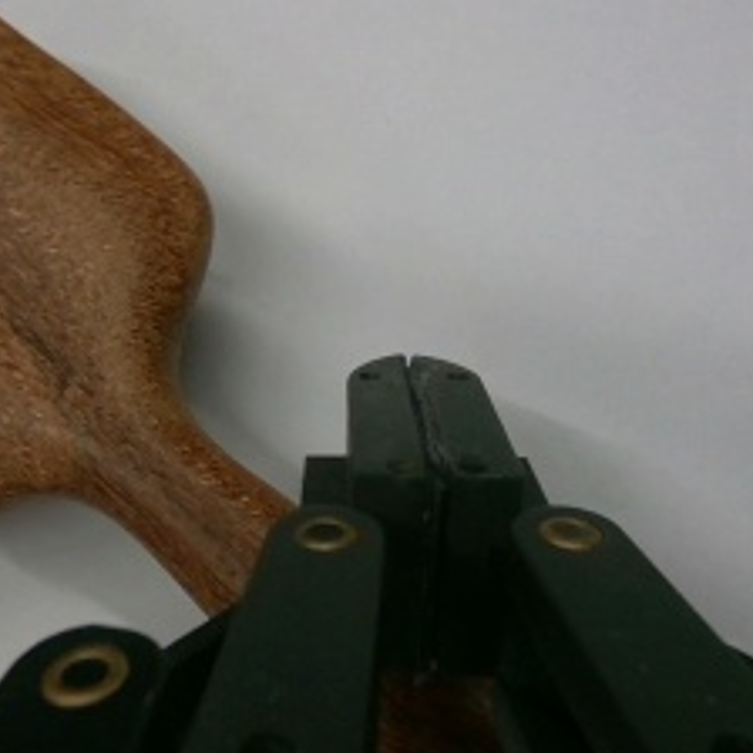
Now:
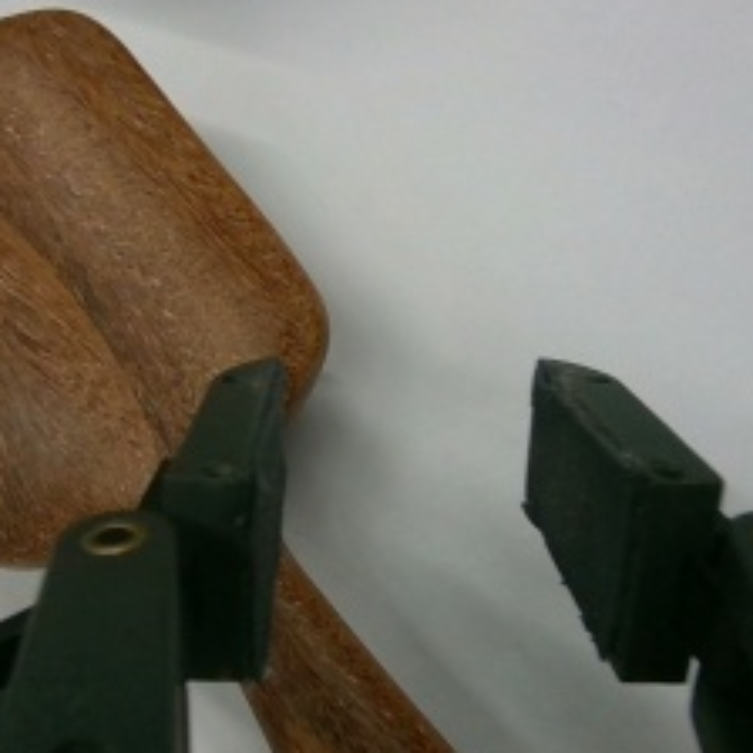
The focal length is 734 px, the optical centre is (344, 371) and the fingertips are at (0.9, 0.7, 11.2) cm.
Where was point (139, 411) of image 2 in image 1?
[6, 328]
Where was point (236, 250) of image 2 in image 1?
[82, 132]
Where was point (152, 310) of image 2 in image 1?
out of view
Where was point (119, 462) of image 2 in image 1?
out of view
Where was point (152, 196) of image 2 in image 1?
out of view
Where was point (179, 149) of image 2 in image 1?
out of view
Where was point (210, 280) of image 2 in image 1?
[58, 168]
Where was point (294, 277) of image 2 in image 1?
[156, 151]
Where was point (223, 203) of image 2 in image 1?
[54, 85]
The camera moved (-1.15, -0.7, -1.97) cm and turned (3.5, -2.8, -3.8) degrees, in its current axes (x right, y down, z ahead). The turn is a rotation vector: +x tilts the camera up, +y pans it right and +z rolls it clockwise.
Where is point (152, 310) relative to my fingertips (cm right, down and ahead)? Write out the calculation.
Match in image 1: out of view, so can't triangulate
Estimated depth ≈ 13.8 cm
Right of the camera = (x - centre x) · depth / focal length = (152 - 344) · 13.8 / 734 = -3.6 cm
Down from the camera = (y - centre y) · depth / focal length = (310 - 371) · 13.8 / 734 = -1.1 cm
Offset = (right, down, depth) - fingertips = (-3.6, -1.1, 13.8) - (0.9, 0.7, 11.2) = (-4.5, -1.8, 2.6) cm
If I closed now, would that point be between the fingertips? no
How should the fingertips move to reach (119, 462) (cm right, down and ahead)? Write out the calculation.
Match in image 1: out of view, so can't triangulate
Estimated depth ≈ 12.8 cm
Right of the camera = (x - centre x) · depth / focal length = (119 - 344) · 12.8 / 734 = -3.9 cm
Down from the camera = (y - centre y) · depth / focal length = (462 - 371) · 12.8 / 734 = 1.6 cm
Offset = (right, down, depth) - fingertips = (-3.9, 1.6, 12.8) - (0.9, 0.7, 11.2) = (-4.8, 0.9, 1.6) cm
If I closed now, would that point be between the fingertips? maybe
